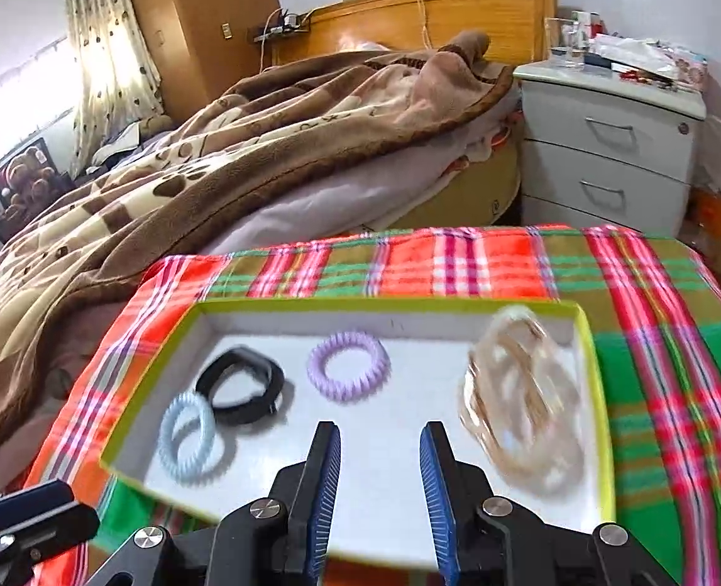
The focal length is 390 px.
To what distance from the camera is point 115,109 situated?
188.3 cm

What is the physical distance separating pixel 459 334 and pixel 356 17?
1572 millimetres

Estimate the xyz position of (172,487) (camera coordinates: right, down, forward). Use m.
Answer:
(-0.118, 0.115, 0.195)

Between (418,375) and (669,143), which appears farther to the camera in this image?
(669,143)

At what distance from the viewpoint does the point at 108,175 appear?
115.6 cm

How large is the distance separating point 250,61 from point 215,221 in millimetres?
1646

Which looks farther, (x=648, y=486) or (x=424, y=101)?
(x=424, y=101)

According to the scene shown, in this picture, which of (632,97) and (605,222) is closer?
(632,97)

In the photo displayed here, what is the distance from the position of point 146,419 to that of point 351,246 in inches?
8.85

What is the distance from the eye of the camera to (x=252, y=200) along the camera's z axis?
1.713 feet

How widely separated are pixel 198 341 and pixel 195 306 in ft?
0.091

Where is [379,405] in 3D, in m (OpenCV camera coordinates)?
(0.011, 0.065, 0.216)

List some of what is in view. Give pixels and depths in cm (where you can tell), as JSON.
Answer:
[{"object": "patterned curtain", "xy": [110, 41]}, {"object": "grey two-drawer nightstand", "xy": [606, 148], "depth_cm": 62.1}, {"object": "wooden headboard", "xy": [430, 16], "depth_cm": 107.0}, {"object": "plaid cloth", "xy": [694, 356], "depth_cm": 18.4}, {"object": "bed", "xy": [229, 167], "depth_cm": 54.4}]

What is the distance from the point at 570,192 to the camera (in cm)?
73.5

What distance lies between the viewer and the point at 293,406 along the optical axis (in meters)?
0.228

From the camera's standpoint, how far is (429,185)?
25.90 inches

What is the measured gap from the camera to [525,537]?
0.059m

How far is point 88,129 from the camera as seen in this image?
175.2 centimetres
